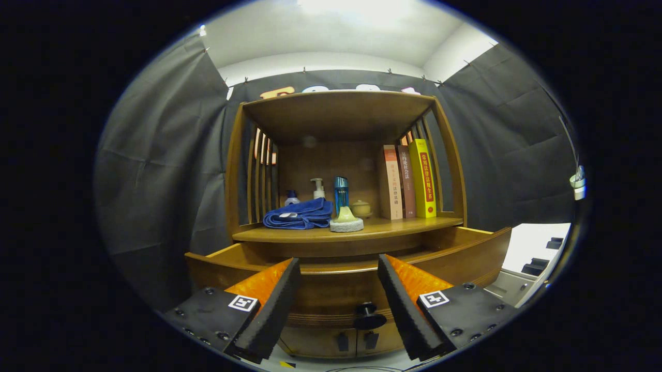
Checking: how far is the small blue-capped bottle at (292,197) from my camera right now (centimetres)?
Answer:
67.1 cm.
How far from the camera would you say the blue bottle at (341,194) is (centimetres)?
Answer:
65.4 cm.
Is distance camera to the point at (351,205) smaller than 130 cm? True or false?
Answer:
True.
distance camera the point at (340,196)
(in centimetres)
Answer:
65.5 cm.
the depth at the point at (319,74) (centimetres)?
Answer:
119.9 cm.
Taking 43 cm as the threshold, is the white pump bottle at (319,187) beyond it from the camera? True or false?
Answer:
True.
